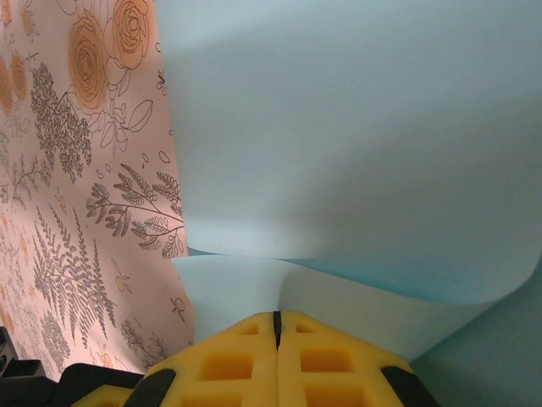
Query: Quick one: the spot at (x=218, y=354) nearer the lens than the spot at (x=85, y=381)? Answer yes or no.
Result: Yes.
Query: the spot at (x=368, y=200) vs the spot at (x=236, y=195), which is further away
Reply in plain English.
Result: When the spot at (x=368, y=200) and the spot at (x=236, y=195) are compared by camera distance, the farther is the spot at (x=236, y=195).
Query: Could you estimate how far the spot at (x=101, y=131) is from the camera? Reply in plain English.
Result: From the lens, the spot at (x=101, y=131) is about 14.9 centimeters away.
